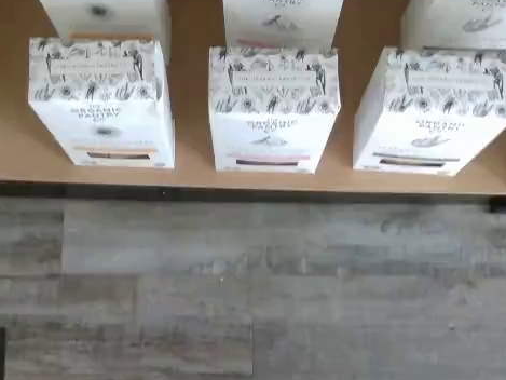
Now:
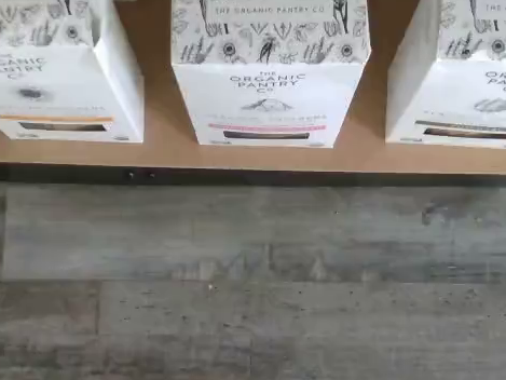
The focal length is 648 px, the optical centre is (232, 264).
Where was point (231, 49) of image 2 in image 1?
[249, 103]
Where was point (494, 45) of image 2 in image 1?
[420, 103]
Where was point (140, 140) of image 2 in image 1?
[172, 166]
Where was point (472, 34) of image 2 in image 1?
[406, 95]
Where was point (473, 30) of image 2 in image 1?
[406, 93]
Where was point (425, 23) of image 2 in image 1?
[376, 87]
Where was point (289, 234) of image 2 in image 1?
[282, 239]
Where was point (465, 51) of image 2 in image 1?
[402, 106]
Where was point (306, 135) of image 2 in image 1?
[296, 163]
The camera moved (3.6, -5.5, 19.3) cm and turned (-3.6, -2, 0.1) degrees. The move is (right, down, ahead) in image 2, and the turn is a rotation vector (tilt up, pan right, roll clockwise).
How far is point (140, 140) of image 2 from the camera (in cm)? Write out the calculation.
Same point in image 1: (172, 166)
Lens distortion: small
Corrected for the turn = (172, 166) rotated by (3.6, 2, -0.1) degrees = (194, 124)
Parallax in x = 194 − 140 = 54 px
Pixels from centre = 194 − 232 = -38 px
Depth = (focal length × move right − pixels from centre × move ahead) ÷ parallax = (648 × 3.6 − (-38) × 19.3) ÷ 54 = (2332.8 − (-733.4)) ÷ 54 = 3066.2 ÷ 54 = 56.8 cm
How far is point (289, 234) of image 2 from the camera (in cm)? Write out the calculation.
Same point in image 1: (282, 239)
Lens distortion: small
Corrected for the turn = (282, 239) rotated by (3.6, 2, -0.1) degrees = (305, 198)
Parallax in y = 198 − 234 = -36 px
Pixels from centre = 198 − 264 = -66 px
Depth = (focal length × move down − pixels from centre × move ahead) ÷ parallax = (648 × (-5.5) − (-66) × 19.3) ÷ (-36) = (-3564 − (-1273.8)) ÷ (-36) = -2290.2 ÷ (-36) = 63.6 cm
